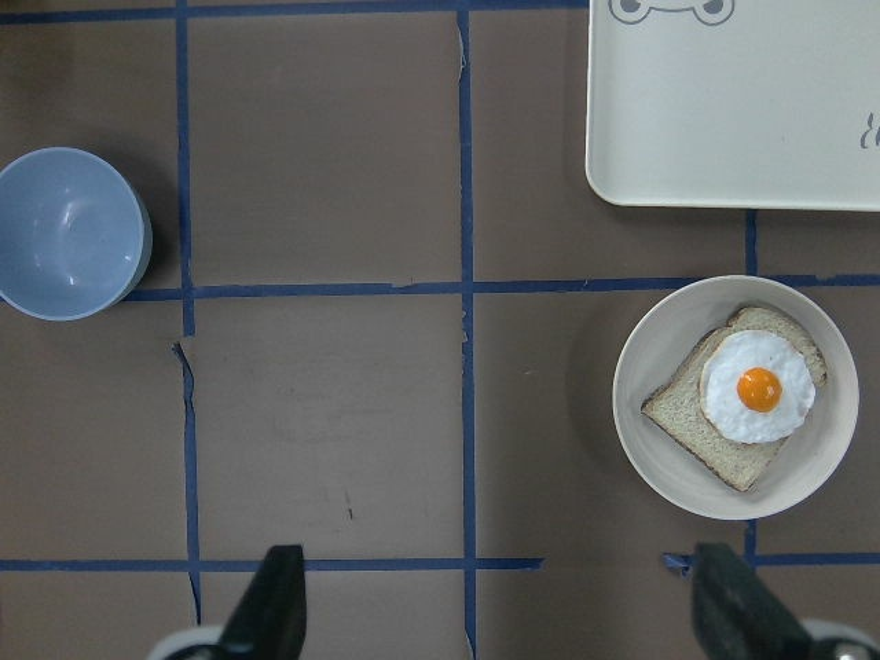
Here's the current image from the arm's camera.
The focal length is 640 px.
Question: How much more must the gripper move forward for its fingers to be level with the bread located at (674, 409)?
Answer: 36 cm

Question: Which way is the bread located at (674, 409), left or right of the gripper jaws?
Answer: right

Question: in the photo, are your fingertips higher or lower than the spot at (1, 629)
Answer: higher

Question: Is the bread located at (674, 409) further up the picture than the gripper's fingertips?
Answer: yes

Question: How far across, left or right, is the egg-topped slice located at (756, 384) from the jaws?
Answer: right by 23 cm

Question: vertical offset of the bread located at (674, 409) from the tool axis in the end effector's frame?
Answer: down by 5 cm

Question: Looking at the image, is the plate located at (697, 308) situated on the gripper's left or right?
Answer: right

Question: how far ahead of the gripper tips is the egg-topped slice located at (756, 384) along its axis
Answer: 35 cm

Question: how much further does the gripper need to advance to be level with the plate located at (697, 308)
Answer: 38 cm

